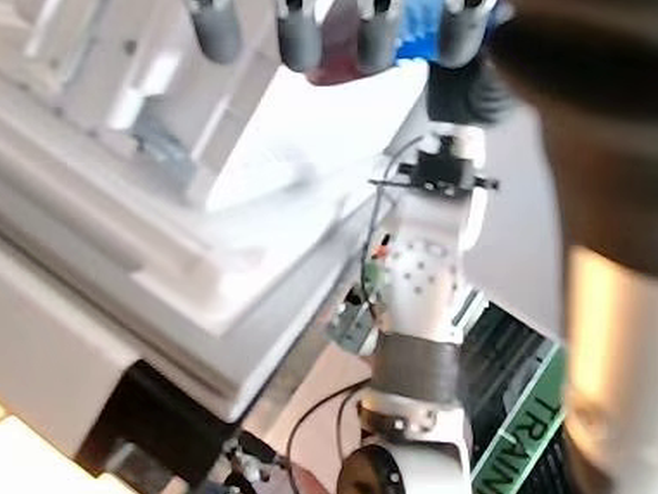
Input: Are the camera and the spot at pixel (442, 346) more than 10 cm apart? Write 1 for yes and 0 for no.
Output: 1
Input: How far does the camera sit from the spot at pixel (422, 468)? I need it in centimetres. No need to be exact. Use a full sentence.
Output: The distance between the camera and the spot at pixel (422, 468) comes out to 35 cm.
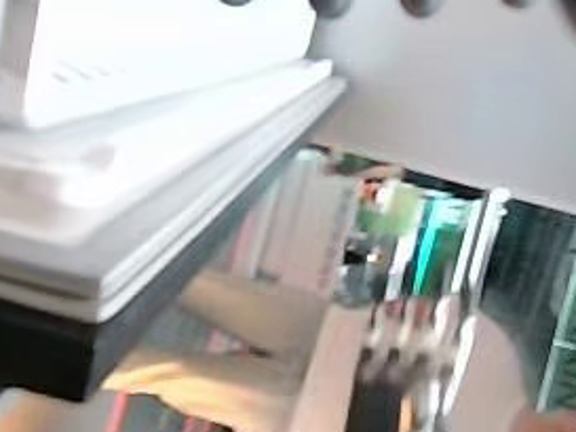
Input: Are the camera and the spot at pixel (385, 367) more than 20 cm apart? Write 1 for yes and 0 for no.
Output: 1
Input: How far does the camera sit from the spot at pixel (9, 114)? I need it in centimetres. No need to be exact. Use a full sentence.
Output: The distance between the camera and the spot at pixel (9, 114) comes out to 26 cm.
